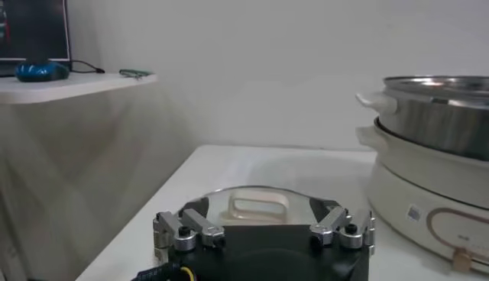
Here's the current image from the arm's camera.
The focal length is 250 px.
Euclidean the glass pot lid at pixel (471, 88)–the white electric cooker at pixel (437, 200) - 11 in
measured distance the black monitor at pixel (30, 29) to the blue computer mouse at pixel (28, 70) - 14 in
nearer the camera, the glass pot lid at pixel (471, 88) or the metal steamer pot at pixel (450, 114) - The metal steamer pot
